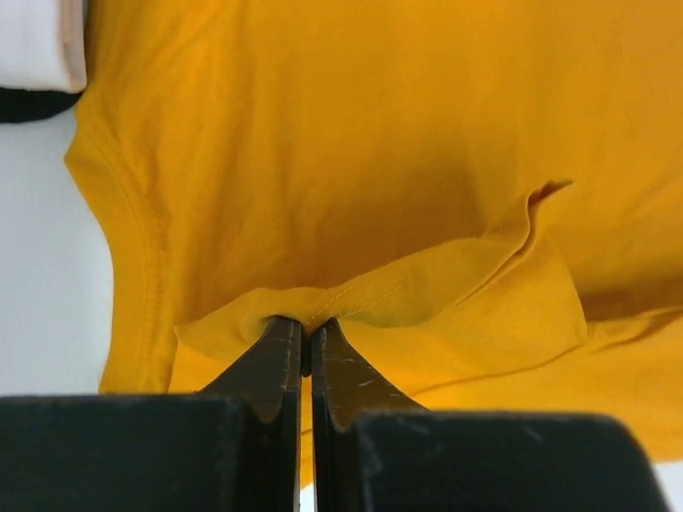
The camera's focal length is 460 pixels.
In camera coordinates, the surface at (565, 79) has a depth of 22.8 centimeters.
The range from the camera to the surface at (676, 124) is 23.5 centimeters.
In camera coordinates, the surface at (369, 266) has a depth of 23.8 centimeters.
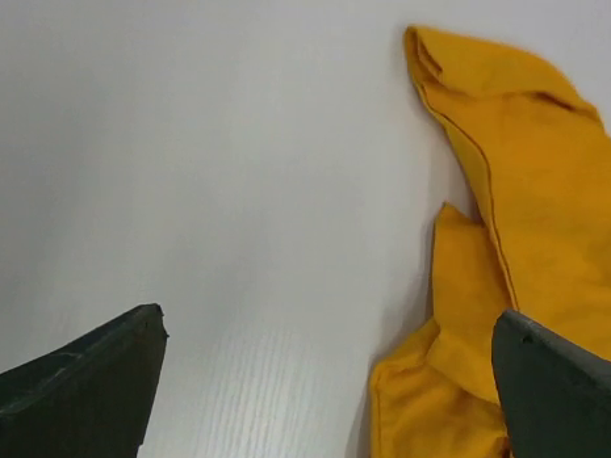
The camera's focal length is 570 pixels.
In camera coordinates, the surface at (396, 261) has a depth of 36.7 centimeters.
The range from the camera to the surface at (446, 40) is 40.7 centimeters.
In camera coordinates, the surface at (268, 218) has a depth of 33.0 centimeters.
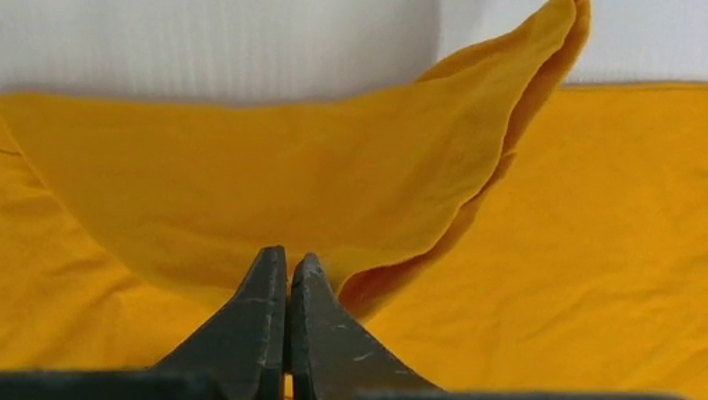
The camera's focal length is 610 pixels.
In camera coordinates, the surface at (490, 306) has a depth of 29.5 centimeters.
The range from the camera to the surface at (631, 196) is 30.0 centimeters.
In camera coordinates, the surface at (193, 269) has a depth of 22.0 centimeters.
